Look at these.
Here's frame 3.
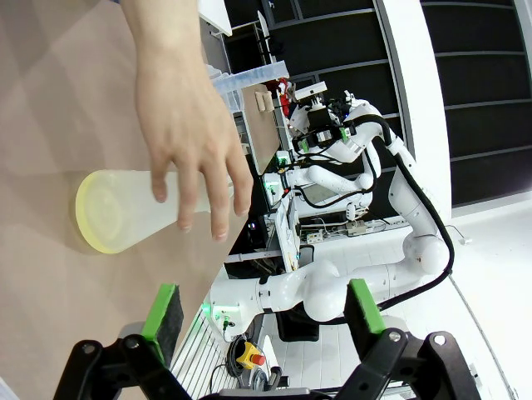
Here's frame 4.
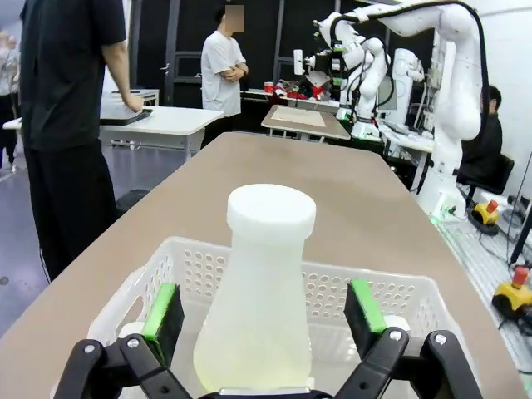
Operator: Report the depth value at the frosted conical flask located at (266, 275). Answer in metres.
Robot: 0.15
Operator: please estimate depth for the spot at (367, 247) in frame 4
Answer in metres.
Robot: 0.47
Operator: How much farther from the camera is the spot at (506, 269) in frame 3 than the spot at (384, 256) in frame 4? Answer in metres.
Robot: 2.57
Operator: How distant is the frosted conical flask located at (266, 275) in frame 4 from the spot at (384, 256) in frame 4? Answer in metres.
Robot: 0.36
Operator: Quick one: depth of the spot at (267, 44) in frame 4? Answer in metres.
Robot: 4.18
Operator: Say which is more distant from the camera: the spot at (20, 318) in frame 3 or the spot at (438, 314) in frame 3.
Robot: spot at (438, 314) in frame 3
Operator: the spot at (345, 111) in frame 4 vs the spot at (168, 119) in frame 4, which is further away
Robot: spot at (345, 111) in frame 4
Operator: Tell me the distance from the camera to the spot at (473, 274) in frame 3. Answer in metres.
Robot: 3.18
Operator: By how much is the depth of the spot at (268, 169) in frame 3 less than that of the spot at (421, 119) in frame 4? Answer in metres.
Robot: 2.02
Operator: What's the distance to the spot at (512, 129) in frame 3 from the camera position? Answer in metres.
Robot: 3.66
